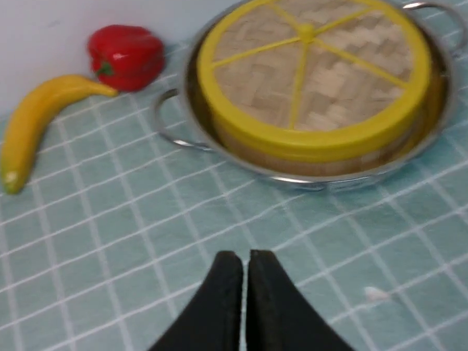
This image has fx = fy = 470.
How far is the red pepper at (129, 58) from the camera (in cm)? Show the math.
Actual size ≈ 8.7 cm
Opposite edges: (91, 58), (164, 58)
Apparent size = 164 - 91 = 73 px
Distance = focal length · actual size / apparent size = 470 · 8.7 / 73 = 56.0 cm
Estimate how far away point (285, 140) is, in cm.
40.3
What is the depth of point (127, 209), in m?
0.497
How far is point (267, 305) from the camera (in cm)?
8.9
